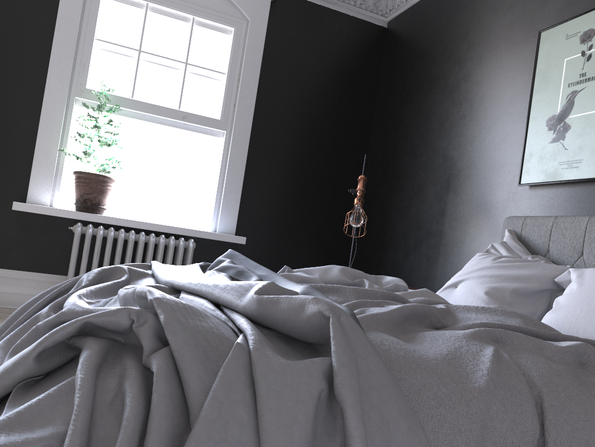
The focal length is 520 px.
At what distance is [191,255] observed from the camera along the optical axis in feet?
15.2

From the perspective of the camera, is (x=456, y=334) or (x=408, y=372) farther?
(x=456, y=334)

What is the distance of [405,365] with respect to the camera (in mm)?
1198

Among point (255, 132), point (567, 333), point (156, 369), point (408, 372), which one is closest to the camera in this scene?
point (156, 369)

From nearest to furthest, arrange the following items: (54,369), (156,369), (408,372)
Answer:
(156,369) → (54,369) → (408,372)

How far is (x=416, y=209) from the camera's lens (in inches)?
184

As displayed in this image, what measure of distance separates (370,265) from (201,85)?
2435 mm

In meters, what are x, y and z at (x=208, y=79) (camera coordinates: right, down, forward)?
(-0.86, -1.48, 4.96)

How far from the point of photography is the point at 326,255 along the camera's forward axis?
5.55 meters

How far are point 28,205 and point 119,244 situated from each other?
79 cm

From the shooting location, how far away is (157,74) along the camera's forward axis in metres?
4.79

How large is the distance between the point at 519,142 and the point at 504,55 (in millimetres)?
772

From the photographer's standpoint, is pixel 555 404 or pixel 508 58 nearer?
pixel 555 404

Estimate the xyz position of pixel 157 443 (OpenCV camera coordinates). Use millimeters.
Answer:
(-223, 333, 817)

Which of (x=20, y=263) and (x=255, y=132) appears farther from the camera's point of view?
(x=255, y=132)

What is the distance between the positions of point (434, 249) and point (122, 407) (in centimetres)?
376

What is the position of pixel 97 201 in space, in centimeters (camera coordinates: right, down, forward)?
(-172, -28, 444)

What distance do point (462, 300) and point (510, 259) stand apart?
1.14ft

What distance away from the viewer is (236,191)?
16.5 ft

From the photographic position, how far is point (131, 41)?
4701 mm

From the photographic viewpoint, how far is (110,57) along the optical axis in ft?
15.2

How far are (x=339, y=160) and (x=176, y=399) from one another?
4.85m

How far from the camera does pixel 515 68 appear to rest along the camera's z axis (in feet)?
12.4
